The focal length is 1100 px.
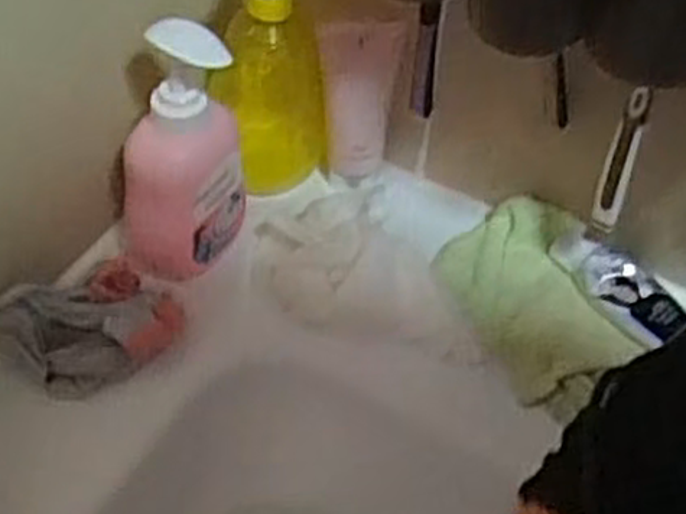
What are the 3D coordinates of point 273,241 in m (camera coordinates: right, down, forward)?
(-0.046, -0.010, 0.738)

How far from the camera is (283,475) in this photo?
687 millimetres

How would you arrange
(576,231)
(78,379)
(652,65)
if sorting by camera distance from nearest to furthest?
(652,65)
(78,379)
(576,231)

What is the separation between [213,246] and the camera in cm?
71.9

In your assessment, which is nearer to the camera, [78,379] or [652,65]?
[652,65]

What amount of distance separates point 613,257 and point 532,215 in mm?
66

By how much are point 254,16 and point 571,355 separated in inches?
11.51

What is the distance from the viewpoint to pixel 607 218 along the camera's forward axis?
0.658 meters

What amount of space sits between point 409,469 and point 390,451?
0.053ft

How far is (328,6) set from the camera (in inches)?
28.41

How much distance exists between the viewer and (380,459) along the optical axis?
2.256 ft

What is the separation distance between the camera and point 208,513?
67.9cm

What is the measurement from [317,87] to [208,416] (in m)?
0.256

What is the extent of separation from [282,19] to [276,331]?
198 millimetres

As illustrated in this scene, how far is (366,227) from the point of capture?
708 millimetres

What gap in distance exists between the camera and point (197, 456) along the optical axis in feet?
2.242

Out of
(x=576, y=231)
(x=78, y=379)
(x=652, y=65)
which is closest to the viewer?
(x=652, y=65)

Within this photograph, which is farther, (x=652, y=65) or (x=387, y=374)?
(x=387, y=374)

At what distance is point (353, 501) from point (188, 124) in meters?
0.252

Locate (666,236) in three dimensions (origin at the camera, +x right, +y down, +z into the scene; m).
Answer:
(0.212, -0.014, 0.719)

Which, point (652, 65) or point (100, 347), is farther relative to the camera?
point (100, 347)

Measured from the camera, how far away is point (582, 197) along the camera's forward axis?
736mm

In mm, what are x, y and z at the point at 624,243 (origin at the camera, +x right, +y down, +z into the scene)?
(186, -9, 724)
